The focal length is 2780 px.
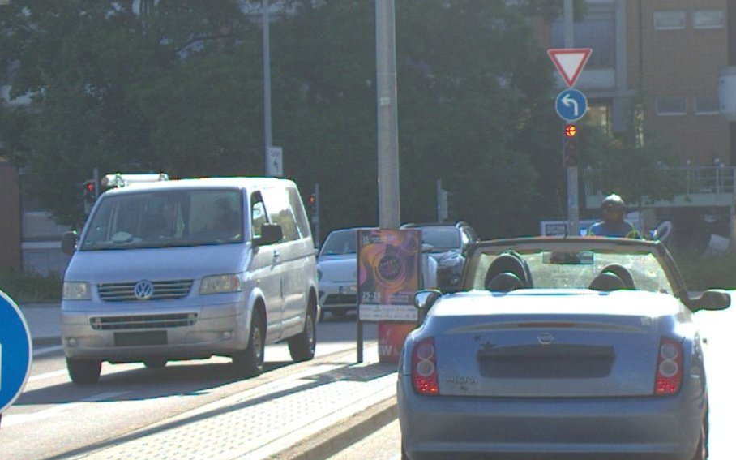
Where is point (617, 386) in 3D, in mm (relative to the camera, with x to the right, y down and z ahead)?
(1263, 787, 14117)

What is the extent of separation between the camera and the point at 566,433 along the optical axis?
14148 mm

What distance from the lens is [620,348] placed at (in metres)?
14.2

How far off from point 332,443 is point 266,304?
30.2 ft

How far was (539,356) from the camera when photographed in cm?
1432

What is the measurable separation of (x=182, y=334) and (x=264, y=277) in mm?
960

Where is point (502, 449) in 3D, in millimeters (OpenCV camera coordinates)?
(691, 1119, 14242)

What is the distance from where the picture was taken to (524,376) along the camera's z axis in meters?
14.3

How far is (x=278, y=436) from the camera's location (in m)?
17.8

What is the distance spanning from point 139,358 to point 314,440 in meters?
9.57

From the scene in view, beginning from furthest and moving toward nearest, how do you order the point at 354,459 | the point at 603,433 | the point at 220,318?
the point at 220,318
the point at 354,459
the point at 603,433

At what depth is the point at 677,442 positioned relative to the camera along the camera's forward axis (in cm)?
1416

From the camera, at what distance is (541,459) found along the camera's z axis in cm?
1419

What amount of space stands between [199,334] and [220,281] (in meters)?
0.56

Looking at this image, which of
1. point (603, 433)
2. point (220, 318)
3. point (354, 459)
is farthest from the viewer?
point (220, 318)

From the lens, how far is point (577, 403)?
14.2 m

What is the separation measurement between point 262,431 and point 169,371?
34.6 feet

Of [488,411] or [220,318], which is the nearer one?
[488,411]

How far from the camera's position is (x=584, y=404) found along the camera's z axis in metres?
14.2

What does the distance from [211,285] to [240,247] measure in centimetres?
65

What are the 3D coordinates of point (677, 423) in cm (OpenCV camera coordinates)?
(157, 97, 1412)

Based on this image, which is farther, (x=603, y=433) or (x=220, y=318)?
(x=220, y=318)
